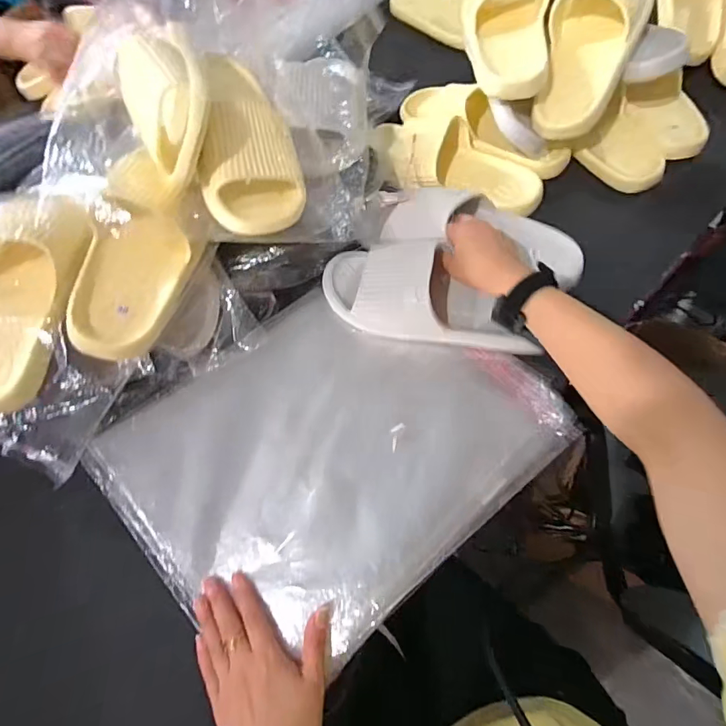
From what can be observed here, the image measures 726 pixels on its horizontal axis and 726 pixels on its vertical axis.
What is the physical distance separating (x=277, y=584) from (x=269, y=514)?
65 millimetres

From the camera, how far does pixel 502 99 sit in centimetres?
56.8

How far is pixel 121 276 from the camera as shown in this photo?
442mm

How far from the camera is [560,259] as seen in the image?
1.767 ft

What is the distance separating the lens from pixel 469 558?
97.7cm

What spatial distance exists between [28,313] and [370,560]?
0.392 metres

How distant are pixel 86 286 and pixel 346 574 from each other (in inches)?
14.32

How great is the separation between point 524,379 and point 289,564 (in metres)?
0.301

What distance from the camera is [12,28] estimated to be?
2.396 feet

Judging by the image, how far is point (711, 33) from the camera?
25.54 inches

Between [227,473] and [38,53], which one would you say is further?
[38,53]

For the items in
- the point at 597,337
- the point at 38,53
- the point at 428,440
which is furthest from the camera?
the point at 38,53

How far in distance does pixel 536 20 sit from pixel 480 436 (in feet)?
1.713

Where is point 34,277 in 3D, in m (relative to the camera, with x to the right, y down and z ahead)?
(-0.304, -0.079, 0.417)

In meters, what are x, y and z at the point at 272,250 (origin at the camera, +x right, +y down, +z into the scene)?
(-0.107, -0.133, 0.532)

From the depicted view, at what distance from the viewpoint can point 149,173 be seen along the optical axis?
1.394ft

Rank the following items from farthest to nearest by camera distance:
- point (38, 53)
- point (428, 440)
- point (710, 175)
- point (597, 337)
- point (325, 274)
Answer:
point (38, 53) > point (710, 175) > point (325, 274) > point (428, 440) > point (597, 337)

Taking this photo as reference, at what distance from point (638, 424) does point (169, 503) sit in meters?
0.423

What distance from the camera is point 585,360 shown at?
1.219ft

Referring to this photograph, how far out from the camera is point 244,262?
0.518 m

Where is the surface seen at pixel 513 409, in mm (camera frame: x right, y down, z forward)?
(155, 48, 465)

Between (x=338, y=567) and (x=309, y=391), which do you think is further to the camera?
(x=309, y=391)

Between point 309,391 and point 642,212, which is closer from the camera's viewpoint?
point 309,391
